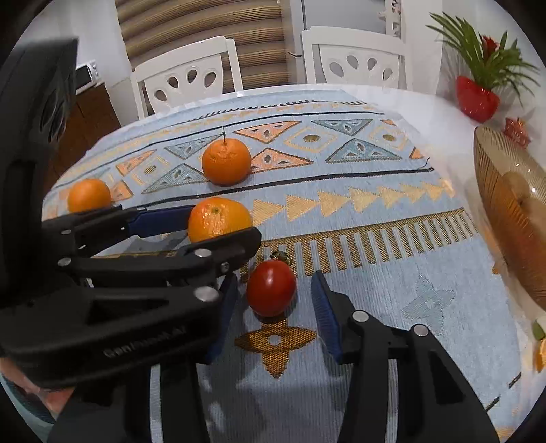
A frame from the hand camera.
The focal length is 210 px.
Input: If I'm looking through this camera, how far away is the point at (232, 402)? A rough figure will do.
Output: 8 cm
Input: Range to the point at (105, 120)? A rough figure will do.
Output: 113 cm
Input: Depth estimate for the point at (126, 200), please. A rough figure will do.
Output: 20 cm
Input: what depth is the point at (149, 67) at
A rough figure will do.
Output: 45 cm
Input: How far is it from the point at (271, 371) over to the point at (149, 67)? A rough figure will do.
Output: 79 cm
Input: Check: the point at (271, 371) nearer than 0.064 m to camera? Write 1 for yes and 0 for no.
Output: 0
